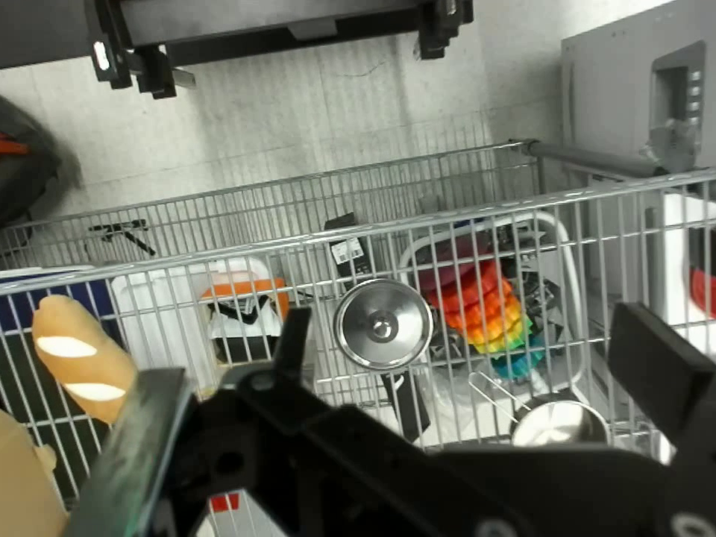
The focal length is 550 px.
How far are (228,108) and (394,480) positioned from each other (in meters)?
1.198

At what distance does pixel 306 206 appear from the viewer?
3.877 feet

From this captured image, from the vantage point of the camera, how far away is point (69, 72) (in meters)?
1.174

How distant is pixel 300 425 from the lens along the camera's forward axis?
94mm

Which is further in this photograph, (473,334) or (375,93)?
(375,93)

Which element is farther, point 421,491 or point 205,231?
point 205,231

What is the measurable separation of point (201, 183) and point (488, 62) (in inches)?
26.11

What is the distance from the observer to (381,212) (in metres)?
1.178

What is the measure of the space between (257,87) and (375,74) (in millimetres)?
252

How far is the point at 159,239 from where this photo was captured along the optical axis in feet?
4.061

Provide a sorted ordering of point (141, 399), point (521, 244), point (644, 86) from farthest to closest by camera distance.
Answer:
point (521, 244) → point (644, 86) → point (141, 399)

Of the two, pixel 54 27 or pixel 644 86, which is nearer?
pixel 54 27

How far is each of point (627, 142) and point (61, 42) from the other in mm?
772

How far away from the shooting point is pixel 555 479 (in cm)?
8.8

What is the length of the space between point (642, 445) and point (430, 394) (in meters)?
0.369

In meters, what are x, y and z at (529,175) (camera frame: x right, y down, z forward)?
(0.350, -0.189, 1.108)

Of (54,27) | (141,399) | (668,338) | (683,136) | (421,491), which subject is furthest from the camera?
(683,136)

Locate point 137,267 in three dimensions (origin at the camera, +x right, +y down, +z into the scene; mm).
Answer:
(-218, -1, 547)

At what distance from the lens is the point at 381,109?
1.149 meters

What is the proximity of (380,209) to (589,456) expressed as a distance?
109.5 centimetres

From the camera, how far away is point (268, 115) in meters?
1.178

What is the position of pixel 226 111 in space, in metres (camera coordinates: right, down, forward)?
(-0.283, -0.338, 1.184)

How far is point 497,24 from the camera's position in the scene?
109.2cm
